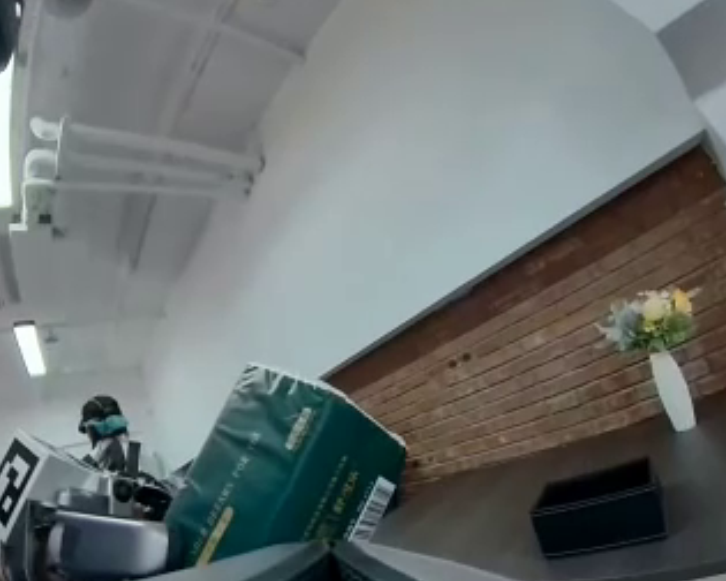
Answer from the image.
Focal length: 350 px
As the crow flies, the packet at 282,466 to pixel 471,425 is 1.3 m.
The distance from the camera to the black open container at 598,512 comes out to 0.4 m.
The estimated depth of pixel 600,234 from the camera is 1.0 m.
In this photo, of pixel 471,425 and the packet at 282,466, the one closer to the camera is the packet at 282,466.
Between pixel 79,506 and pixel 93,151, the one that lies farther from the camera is pixel 93,151.
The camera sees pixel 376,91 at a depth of 1.5 m.
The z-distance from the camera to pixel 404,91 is 1.4 m.
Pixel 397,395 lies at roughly 1.5 m from the camera.
